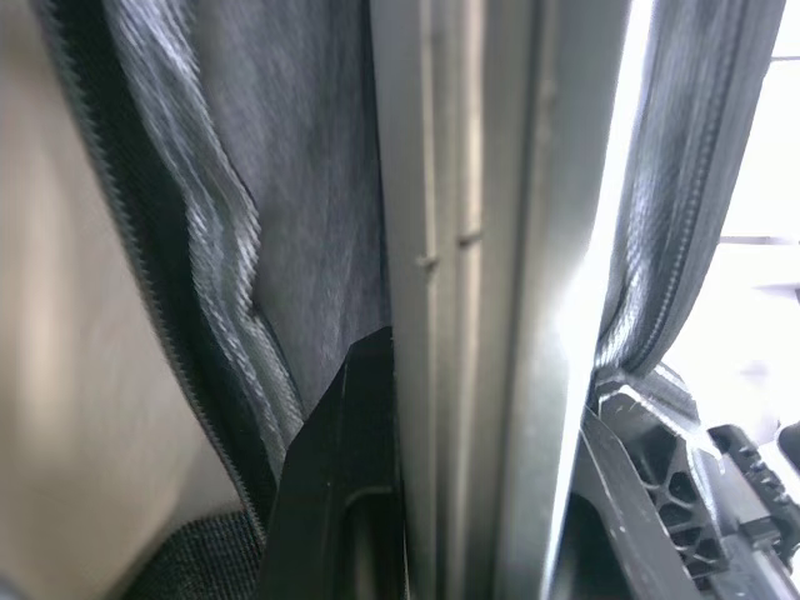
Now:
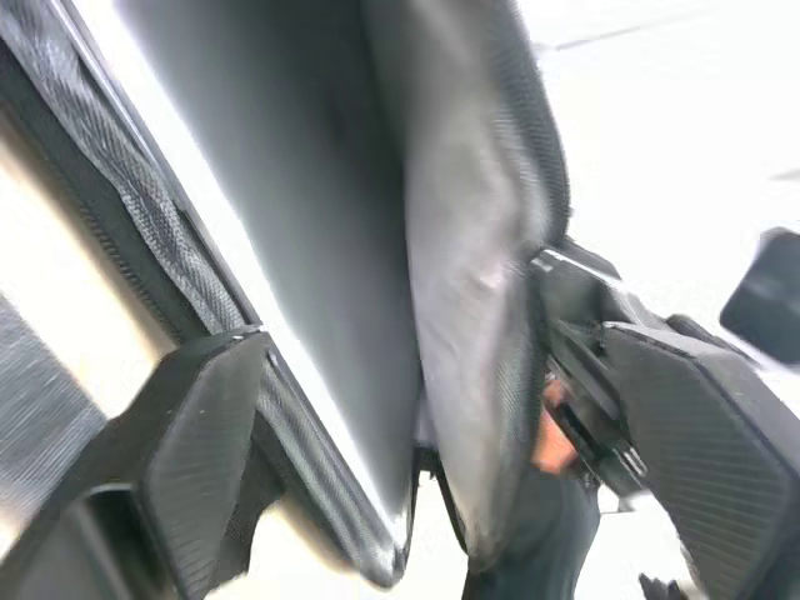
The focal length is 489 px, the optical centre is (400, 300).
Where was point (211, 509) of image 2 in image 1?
on the gripper
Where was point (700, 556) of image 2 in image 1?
on the gripper
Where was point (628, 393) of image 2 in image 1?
on the gripper
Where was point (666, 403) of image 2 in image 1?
on the gripper
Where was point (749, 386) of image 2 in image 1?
on the gripper
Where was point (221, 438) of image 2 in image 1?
on the gripper
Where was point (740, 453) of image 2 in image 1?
on the gripper
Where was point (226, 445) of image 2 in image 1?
on the gripper
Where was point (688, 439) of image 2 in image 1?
on the gripper
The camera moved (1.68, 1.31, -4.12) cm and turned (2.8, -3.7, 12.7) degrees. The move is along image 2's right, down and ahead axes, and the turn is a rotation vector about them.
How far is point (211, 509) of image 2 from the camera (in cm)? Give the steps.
Match in image 1: it moves with the camera, so can't triangulate
Depth by eye ~ 7.4 cm
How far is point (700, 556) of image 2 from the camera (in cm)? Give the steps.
Match in image 1: it moves with the camera, so can't triangulate
Depth by eye ~ 7.2 cm
